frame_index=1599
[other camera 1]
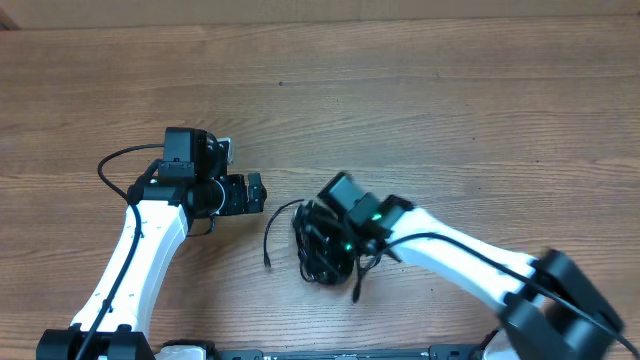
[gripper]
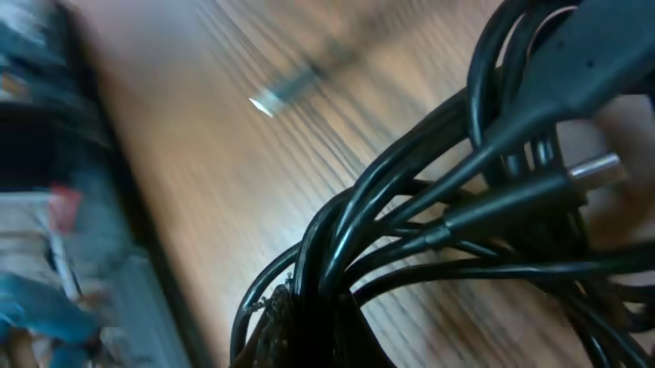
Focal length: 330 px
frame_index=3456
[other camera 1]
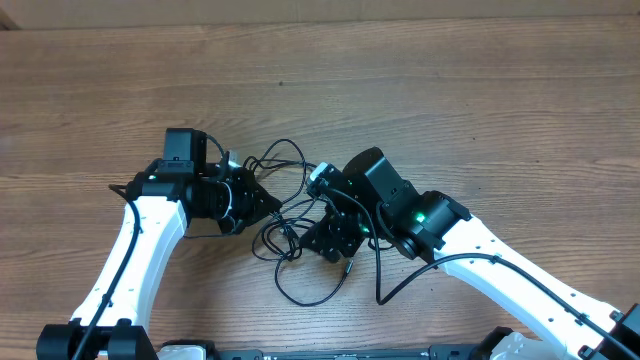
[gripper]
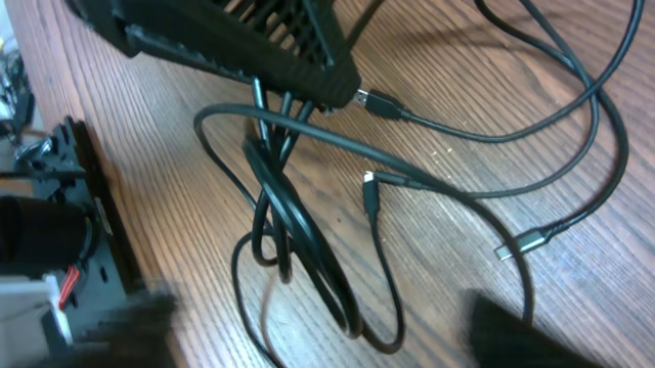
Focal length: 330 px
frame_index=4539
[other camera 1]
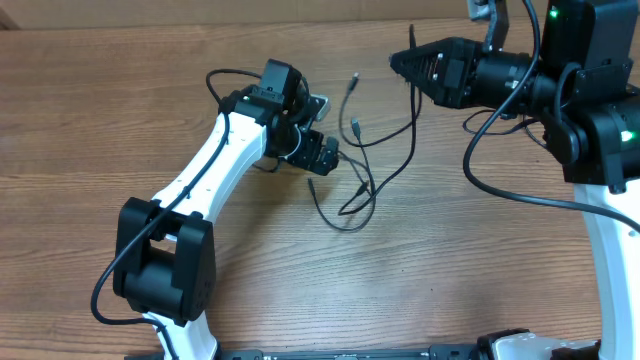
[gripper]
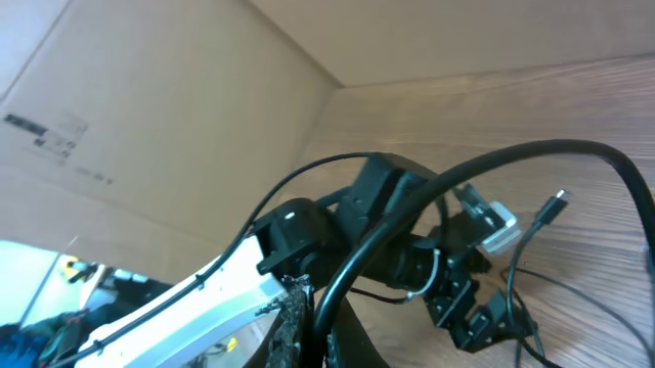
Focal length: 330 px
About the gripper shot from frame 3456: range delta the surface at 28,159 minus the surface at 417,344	146 mm
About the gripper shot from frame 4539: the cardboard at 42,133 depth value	681 mm
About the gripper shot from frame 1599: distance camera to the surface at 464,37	140 mm
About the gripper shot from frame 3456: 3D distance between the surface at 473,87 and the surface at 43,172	407 mm
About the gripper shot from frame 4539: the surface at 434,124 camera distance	709 mm
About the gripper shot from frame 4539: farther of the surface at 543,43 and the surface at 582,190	The surface at 543,43
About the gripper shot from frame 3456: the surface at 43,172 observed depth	331 mm
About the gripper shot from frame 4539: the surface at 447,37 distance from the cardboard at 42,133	838 mm
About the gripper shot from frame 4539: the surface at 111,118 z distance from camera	746 mm
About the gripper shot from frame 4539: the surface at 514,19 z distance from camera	516 mm
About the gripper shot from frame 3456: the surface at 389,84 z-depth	267 mm
